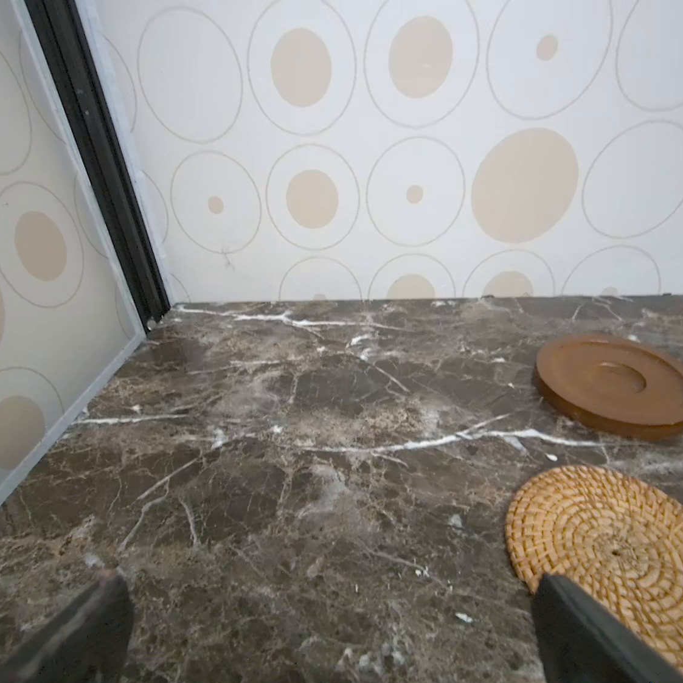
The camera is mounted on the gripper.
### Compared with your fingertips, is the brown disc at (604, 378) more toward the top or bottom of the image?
top

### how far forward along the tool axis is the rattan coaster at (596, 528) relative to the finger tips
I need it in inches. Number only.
3.8

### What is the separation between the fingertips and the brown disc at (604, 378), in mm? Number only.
309

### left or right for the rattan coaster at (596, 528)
right

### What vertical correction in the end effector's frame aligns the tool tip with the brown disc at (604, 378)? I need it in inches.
2.5 down

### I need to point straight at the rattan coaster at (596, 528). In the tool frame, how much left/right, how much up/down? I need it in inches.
5.6 to the right, 3.3 down

